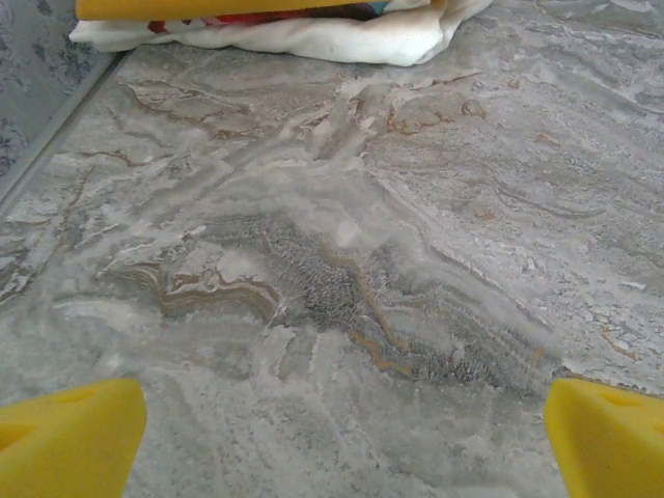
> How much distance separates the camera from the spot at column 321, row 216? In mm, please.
~199 millimeters
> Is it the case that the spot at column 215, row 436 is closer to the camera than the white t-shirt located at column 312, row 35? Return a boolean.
true
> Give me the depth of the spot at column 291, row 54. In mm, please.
~270 millimeters
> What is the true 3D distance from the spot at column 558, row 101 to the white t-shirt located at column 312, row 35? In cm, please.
~15.0 centimeters
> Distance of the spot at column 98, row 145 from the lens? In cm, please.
~23.8 centimeters
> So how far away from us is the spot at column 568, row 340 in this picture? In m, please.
~0.158 meters
